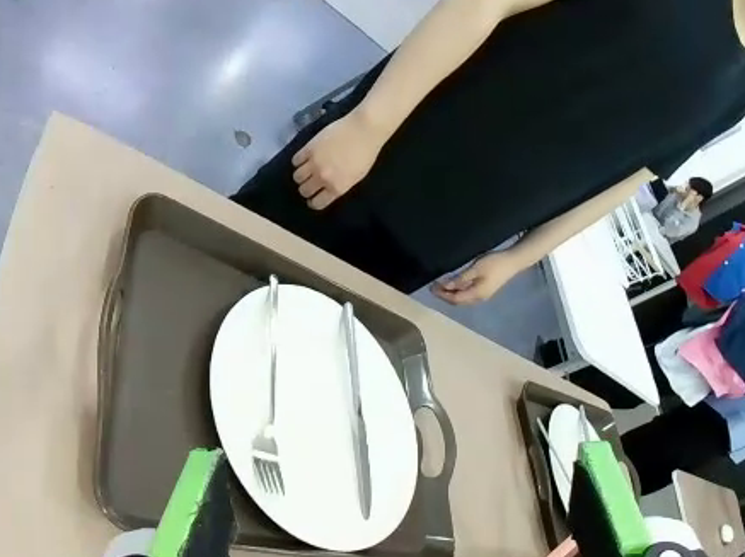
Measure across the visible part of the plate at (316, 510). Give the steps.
Physical span ≈ 25.7 cm
Opposite edges: (251, 293), (376, 543)
Apparent span = √((376 - 251)² + (543 - 293)²) = 280 px
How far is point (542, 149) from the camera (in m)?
0.70
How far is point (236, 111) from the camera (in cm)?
205.4
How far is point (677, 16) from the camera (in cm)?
58.1
